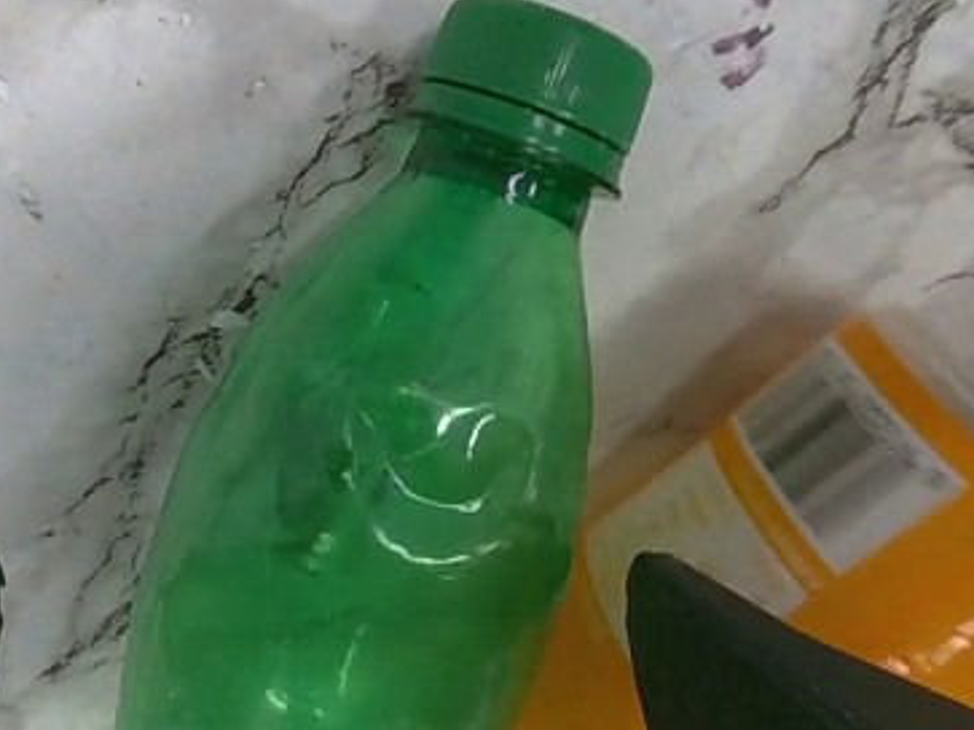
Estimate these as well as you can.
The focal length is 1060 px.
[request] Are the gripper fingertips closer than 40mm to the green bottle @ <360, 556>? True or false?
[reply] true
